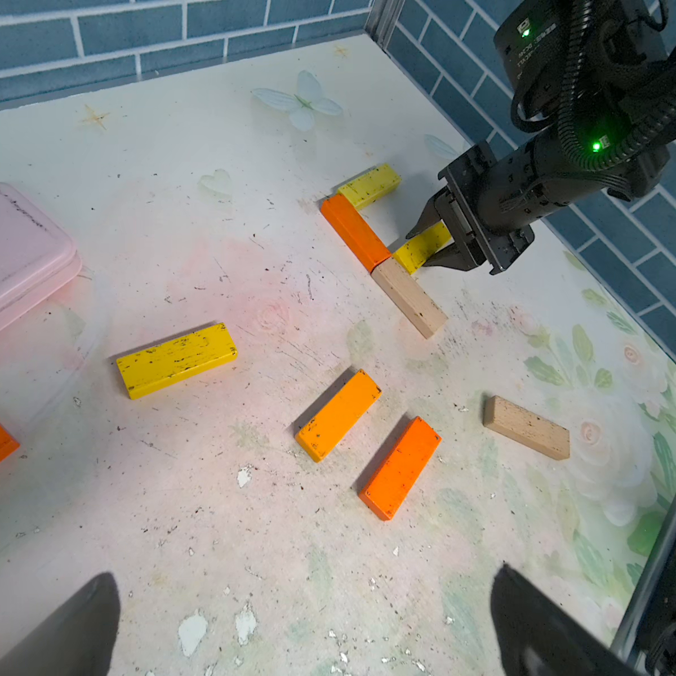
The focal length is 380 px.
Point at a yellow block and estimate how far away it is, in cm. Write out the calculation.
Pixel: (201, 350)
Opposite edges: (123, 380), (230, 338)
Size in pixels = √((230 - 123)² + (380 - 338)²) = 115 px
Actual size ≈ 8.6 cm
Distance from the camera = focal length × actual size / size in pixels = 380 × 8.6 / 115 = 28.4 cm
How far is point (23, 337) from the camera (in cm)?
28.7
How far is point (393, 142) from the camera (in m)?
0.503
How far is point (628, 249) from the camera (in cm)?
52.4
